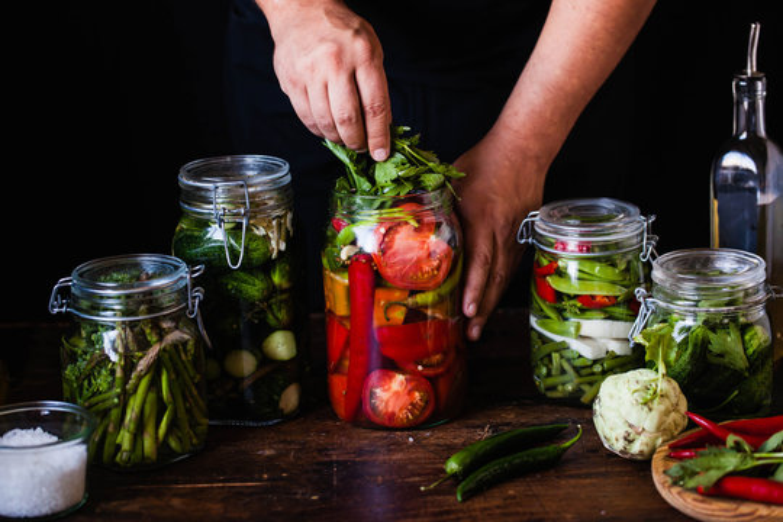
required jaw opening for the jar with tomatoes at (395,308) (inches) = 3.8
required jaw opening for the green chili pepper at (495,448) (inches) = 0.6
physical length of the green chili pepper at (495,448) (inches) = 4.5
